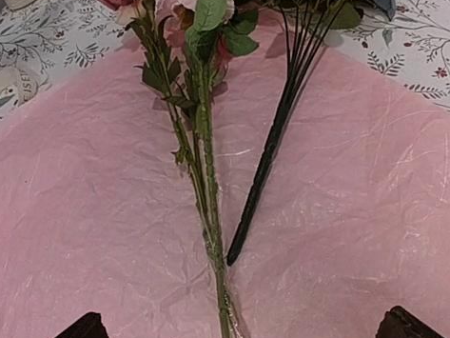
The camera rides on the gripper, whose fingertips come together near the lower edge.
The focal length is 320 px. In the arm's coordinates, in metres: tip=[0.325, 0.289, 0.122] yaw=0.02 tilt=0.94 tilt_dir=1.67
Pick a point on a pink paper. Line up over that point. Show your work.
Pink paper: at (391, 207)
Where the gripper would land: (263, 328)
Offset right in the picture ≈ 0.098 m
Offset up in the picture ≈ 0.076 m
Picture right, in the arm's axes = (cos(yaw), sin(yaw)) = (cos(0.02), sin(0.02)) = (1.000, 0.020)
Picture up, in the arm's axes = (-sin(yaw), cos(yaw)) = (-0.020, 1.000)
Move = offset right · picture right + offset up · picture up = 0.098 · (1.000, 0.020) + 0.076 · (-0.020, 1.000) = (0.096, 0.078) m
Goal = tip + move = (0.325, 0.289) + (0.096, 0.078) = (0.421, 0.367) m
Distance to move = √(0.096² + 0.078²) = 0.124 m
Lined up before moving (within 0.02 m)? 0.124 ≥ 0.02, so no
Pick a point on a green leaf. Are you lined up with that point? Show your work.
Green leaf: at (211, 6)
Where the gripper would land: (263, 328)
Offset right in the picture ≈ -0.027 m
Offset up in the picture ≈ 0.250 m
Picture right, in the arm's axes = (cos(yaw), sin(yaw)) = (cos(0.02), sin(0.02)) = (1.000, 0.020)
Picture up, in the arm's axes = (-sin(yaw), cos(yaw)) = (-0.020, 1.000)
Move = offset right · picture right + offset up · picture up = -0.027 · (1.000, 0.020) + 0.250 · (-0.020, 1.000) = (-0.032, 0.249) m
Goal = tip + move = (0.325, 0.289) + (-0.032, 0.249) = (0.293, 0.538) m
Distance to move = √((-0.032)² + 0.249²) = 0.251 m
Lined up (within 0.02 m)? 0.251 ≥ 0.02, so no
